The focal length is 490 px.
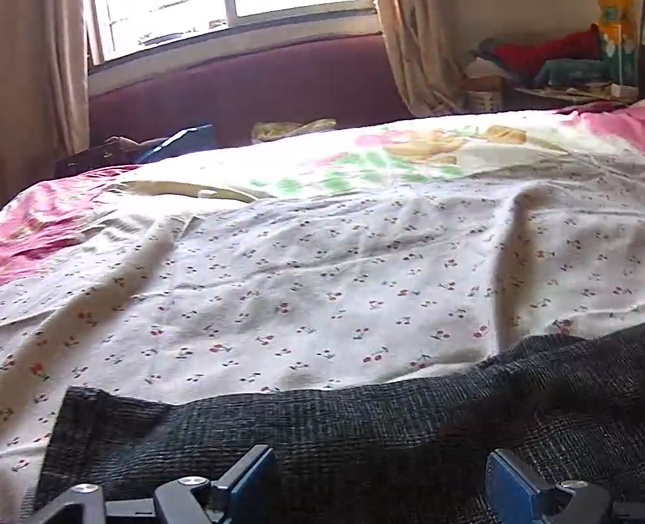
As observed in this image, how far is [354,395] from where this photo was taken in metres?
0.219

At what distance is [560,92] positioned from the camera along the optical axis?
1.489m

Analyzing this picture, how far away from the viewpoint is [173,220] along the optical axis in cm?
61.1

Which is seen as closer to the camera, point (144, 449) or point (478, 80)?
point (144, 449)

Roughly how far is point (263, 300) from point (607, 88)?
1604mm

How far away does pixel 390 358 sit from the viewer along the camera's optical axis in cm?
31.4

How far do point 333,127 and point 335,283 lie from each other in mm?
1552

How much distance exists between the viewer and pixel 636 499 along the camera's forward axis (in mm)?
154

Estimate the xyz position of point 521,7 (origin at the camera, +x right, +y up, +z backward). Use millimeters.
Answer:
(875, 1238, -1958)

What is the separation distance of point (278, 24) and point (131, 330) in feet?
6.694

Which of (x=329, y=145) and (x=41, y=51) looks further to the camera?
(x=41, y=51)

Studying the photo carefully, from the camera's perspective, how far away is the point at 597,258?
0.398 m

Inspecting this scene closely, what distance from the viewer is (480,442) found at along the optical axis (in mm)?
184

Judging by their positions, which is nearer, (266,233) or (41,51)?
(266,233)

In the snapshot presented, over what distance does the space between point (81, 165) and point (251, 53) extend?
2.838 feet

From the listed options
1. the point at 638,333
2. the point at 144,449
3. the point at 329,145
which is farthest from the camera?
the point at 329,145

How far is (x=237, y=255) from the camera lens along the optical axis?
0.512 meters

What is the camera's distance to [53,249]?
2.249 feet

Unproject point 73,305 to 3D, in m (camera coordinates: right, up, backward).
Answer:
(-0.223, -0.031, -0.399)

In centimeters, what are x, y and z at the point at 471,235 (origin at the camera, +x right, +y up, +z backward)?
(14.5, 2.9, -46.8)

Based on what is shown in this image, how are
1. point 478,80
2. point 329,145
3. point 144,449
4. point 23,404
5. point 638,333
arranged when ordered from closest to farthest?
1. point 144,449
2. point 638,333
3. point 23,404
4. point 329,145
5. point 478,80

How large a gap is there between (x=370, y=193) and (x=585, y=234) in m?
0.293

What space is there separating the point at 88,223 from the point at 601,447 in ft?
2.614
